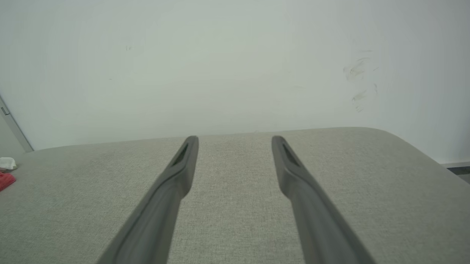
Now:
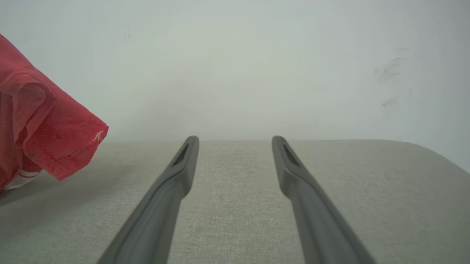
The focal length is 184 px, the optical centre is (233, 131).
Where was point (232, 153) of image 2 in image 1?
[224, 139]
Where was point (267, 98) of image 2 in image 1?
[254, 95]
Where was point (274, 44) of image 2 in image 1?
[257, 48]
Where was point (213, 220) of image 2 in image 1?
[210, 183]
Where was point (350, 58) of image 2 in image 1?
[322, 60]
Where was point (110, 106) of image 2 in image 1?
[113, 106]
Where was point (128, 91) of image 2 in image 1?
[130, 92]
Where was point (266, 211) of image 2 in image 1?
[249, 175]
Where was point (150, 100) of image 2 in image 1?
[151, 100]
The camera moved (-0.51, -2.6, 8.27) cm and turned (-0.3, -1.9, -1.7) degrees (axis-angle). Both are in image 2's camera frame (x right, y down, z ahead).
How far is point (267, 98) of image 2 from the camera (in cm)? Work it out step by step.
Match in image 1: (254, 95)
Lens distortion: small
With the camera's turn undone = (254, 95) rotated by (0.3, 1.9, 1.7) degrees = (261, 95)
Parallax in x = 261 - 267 = -6 px, too small to triangulate
Estimated depth ≈ 56.2 cm
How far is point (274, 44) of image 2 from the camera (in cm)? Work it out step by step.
Match in image 1: (257, 48)
Lens distortion: small
With the camera's turn undone = (257, 48) rotated by (0.3, 1.9, 1.7) degrees = (266, 47)
Parallax in x = 266 - 274 = -8 px, too small to triangulate
Estimated depth ≈ 49.8 cm
